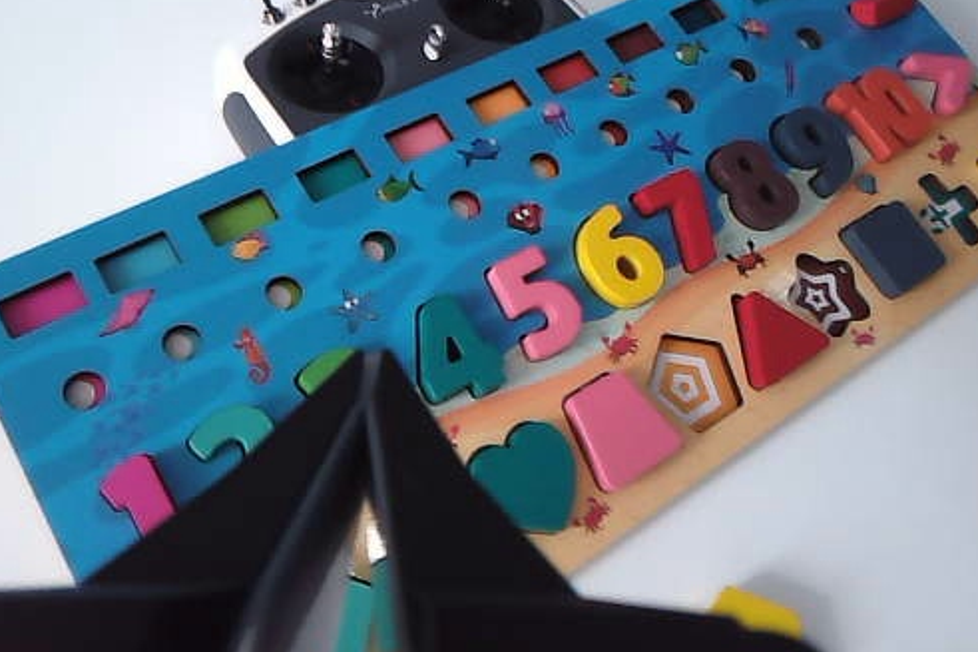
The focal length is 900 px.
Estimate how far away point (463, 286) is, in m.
0.329
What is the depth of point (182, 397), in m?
0.282
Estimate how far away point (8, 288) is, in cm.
27.9
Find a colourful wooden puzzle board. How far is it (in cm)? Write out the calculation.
Location: (355, 232)
Edges: (435, 83), (622, 531)
Size in pixels = √((622 − 435)² + (531 − 83)²) = 485 px
Real size ≈ 18.4 cm
Distance = focal length × real size / size in pixels = 900 × 18.4 / 485 = 34.1 cm
